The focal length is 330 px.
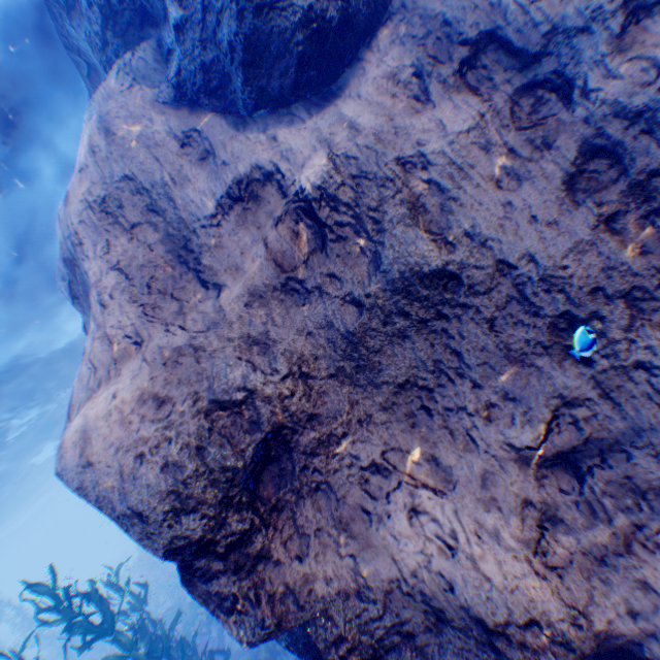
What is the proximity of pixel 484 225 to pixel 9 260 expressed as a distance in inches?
443

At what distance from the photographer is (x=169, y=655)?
659 cm

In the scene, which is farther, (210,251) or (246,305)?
(210,251)

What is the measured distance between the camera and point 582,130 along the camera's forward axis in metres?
2.96

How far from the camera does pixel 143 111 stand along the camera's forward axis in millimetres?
4480

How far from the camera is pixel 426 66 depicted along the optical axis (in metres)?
3.51

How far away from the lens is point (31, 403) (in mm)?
16766

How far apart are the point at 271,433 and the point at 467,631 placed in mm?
2321

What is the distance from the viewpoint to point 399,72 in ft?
11.9

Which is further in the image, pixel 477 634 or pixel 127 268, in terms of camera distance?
pixel 127 268

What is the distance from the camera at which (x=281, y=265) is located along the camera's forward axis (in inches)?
143

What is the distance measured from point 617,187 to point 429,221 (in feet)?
5.09

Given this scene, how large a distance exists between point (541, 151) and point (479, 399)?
245cm

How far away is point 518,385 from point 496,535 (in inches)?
53.0

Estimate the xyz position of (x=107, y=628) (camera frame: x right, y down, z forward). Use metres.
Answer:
(-4.28, 5.75, 6.36)

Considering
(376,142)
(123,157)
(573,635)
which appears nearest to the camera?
(573,635)

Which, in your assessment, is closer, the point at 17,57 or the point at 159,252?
the point at 159,252

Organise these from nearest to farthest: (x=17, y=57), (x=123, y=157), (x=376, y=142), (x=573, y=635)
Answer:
(x=573, y=635) → (x=376, y=142) → (x=123, y=157) → (x=17, y=57)

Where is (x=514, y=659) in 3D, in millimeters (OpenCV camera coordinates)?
(1449, 2594, 2598)

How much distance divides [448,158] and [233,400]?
3178mm

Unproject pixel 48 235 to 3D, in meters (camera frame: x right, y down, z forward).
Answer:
(-7.70, -2.59, 9.05)

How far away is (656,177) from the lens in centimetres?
272

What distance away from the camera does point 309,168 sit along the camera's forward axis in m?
3.50
